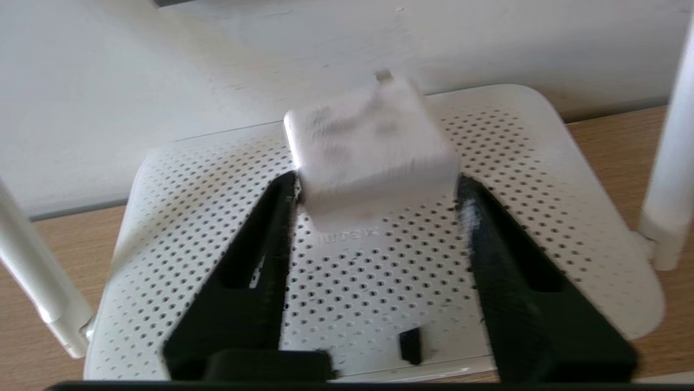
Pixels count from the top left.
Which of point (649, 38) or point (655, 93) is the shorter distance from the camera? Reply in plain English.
Looking at point (649, 38) and point (655, 93), the camera sits closer to point (649, 38).
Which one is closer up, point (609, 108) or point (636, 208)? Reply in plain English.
Of point (636, 208) and point (609, 108), the one nearer the lens is point (636, 208).
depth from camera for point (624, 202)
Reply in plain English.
The scene depth at point (624, 202) is 193 millimeters.
